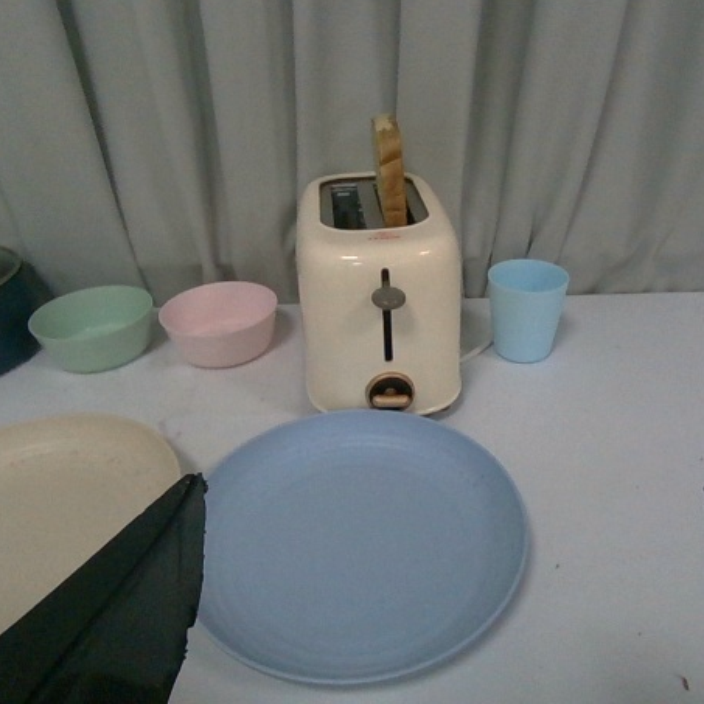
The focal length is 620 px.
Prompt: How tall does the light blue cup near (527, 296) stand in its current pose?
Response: 82 millimeters.

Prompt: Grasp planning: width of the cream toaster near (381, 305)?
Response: 126 millimeters.

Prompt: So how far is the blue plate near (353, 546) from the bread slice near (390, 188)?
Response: 284 millimeters.

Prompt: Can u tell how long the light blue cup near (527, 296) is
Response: 107 millimeters.

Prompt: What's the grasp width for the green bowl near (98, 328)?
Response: 115 millimeters.

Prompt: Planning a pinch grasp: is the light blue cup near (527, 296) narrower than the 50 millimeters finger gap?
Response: No.

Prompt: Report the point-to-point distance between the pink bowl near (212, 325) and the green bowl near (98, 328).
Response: 126 millimeters.

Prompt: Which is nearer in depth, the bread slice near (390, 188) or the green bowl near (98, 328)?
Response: The bread slice.

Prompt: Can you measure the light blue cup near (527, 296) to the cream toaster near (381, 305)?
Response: 182 millimeters.

